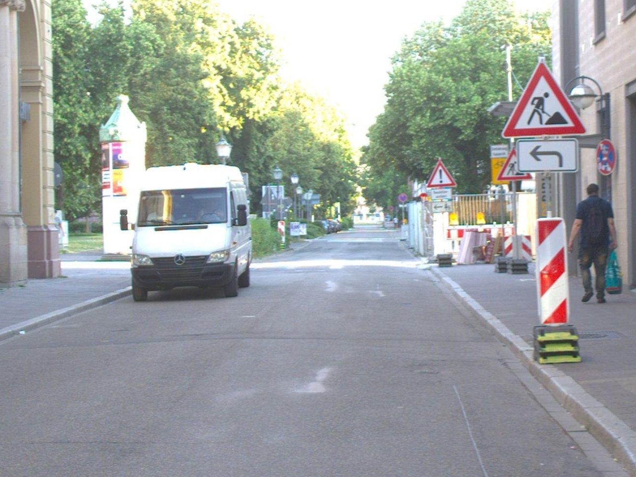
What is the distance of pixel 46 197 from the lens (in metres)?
37.4

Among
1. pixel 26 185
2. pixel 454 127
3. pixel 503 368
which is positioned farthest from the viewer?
pixel 454 127

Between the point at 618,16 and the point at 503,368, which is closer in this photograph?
the point at 503,368

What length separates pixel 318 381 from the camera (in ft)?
49.5

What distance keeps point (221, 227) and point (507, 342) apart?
35.5 ft

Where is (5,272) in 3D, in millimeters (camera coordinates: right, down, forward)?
(-6087, 656, 32565)

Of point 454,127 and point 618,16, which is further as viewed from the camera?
point 454,127

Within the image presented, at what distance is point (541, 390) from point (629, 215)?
555 inches

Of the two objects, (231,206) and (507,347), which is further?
(231,206)

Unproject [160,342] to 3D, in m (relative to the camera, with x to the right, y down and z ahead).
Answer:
(-1.88, 1.24, 20.00)

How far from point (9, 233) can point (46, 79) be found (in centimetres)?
567

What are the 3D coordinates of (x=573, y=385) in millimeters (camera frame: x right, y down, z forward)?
(2151, 1235, 14137)

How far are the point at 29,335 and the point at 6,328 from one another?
1.16 feet

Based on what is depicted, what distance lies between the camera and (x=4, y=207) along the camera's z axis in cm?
3281

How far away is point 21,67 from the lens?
32.9 meters

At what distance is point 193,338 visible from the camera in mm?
20574

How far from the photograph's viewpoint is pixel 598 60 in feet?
107

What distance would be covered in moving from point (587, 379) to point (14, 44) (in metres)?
20.6

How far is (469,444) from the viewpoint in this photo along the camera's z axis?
444 inches

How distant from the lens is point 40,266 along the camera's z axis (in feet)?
112

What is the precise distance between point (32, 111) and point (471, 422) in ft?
74.6

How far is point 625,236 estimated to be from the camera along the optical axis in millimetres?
25180

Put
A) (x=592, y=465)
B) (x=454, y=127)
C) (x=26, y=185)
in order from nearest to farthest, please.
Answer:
(x=592, y=465) < (x=26, y=185) < (x=454, y=127)
